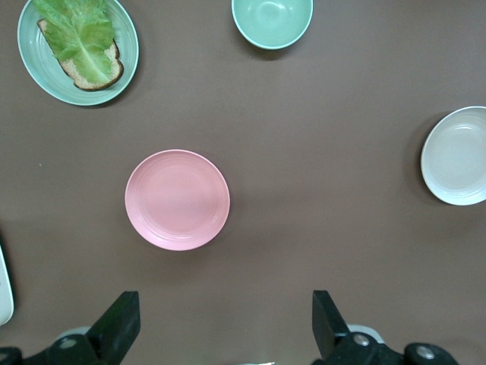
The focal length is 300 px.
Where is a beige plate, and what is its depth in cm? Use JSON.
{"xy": [458, 156], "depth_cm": 59.3}
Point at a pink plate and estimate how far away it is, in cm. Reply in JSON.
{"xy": [176, 199], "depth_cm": 58.3}
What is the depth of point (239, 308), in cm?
63.6
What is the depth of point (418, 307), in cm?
66.0
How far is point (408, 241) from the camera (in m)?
0.628
